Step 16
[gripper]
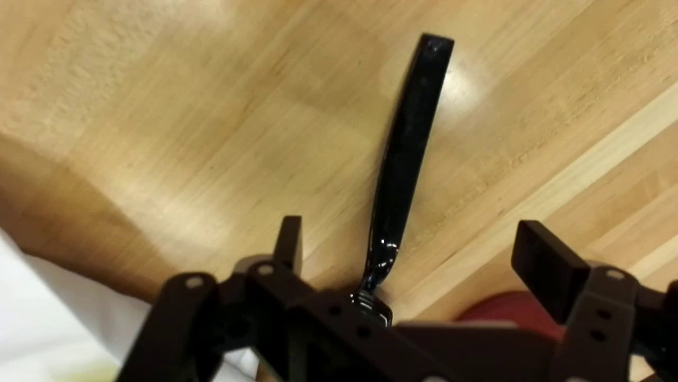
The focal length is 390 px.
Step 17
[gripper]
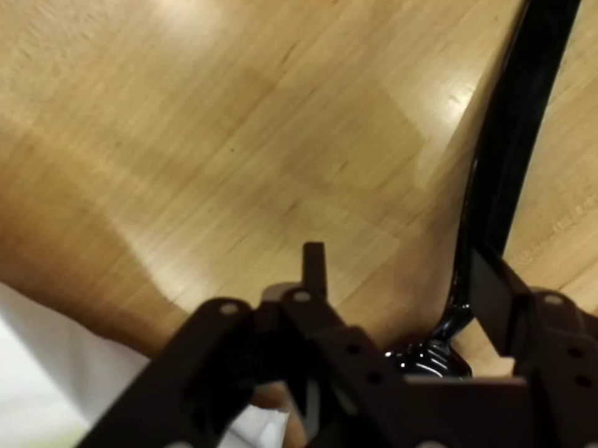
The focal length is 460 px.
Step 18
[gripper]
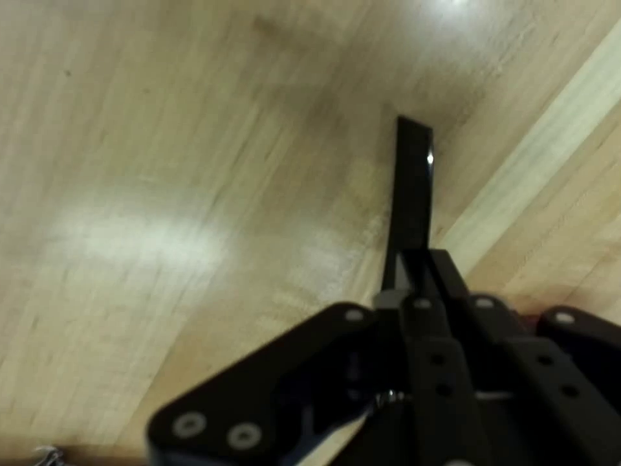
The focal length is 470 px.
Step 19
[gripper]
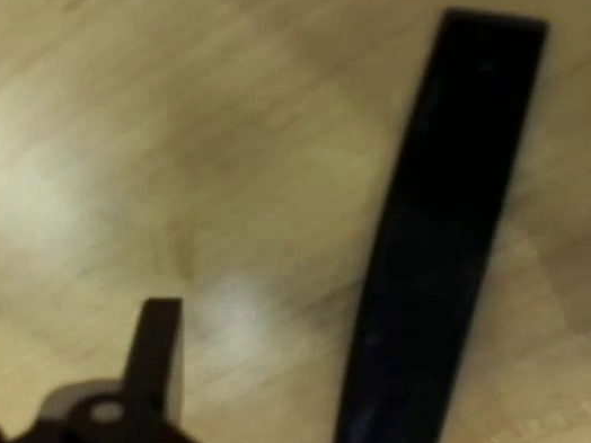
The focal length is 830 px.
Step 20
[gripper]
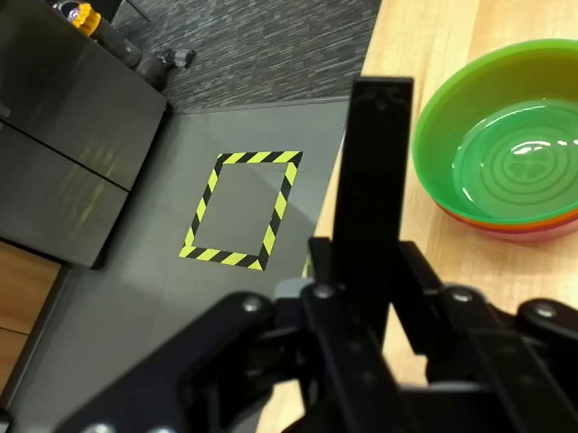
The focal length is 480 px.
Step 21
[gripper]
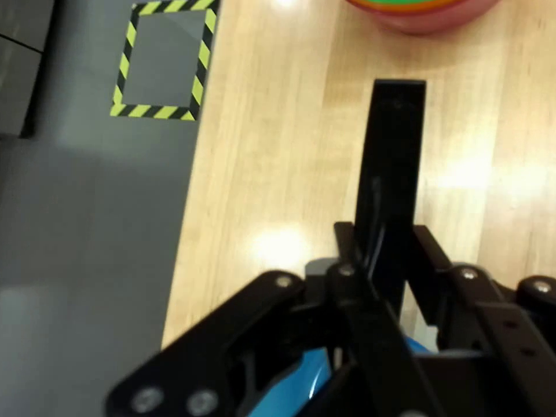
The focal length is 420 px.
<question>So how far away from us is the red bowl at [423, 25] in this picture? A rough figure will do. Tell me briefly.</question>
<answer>Close to 22 centimetres.</answer>
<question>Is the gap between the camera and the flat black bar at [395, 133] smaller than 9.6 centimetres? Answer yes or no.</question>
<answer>no</answer>
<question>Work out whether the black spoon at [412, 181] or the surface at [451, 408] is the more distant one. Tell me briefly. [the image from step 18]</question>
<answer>That's the black spoon at [412, 181].</answer>
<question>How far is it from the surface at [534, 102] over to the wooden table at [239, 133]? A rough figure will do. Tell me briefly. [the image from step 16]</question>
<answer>About 15 centimetres apart.</answer>
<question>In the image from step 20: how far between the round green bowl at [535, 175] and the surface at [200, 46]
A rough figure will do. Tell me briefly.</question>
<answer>They're about 280 centimetres apart.</answer>
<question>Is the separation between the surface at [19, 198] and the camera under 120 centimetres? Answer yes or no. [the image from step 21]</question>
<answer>no</answer>
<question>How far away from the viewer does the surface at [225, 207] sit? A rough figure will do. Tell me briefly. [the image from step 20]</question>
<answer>210 centimetres or so.</answer>
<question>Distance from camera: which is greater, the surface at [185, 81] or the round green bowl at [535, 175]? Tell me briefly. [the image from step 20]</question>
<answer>The surface at [185, 81], by depth.</answer>
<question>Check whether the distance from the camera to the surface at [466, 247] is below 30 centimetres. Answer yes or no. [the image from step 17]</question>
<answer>yes</answer>
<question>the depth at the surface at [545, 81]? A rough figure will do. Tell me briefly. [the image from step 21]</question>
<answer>The surface at [545, 81] sits about 22 centimetres away.</answer>
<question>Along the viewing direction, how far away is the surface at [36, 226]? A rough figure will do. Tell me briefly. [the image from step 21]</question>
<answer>Approximately 209 centimetres.</answer>
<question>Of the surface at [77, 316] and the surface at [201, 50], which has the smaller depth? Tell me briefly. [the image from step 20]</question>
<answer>Should be the surface at [77, 316].</answer>
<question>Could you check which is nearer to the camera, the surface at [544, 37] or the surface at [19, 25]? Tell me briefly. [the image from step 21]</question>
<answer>The surface at [544, 37], I think.</answer>
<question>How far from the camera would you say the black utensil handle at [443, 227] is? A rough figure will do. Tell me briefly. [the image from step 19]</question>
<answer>Estimated at 15 centimetres.</answer>
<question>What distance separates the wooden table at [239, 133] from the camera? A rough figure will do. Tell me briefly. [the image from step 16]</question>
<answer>Its depth is about 19 centimetres.</answer>
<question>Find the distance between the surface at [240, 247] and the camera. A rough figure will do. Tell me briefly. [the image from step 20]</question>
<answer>It's 193 centimetres away.</answer>
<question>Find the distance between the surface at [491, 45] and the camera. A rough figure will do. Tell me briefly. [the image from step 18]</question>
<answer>It's 15 centimetres away.</answer>
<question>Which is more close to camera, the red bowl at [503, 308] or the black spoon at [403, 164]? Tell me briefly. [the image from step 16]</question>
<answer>Going with the black spoon.</answer>
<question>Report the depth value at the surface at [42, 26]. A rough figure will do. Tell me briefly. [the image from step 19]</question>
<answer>It's about 13 centimetres away.</answer>
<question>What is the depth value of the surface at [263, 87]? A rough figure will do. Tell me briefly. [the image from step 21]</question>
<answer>The surface at [263, 87] sits about 31 centimetres away.</answer>
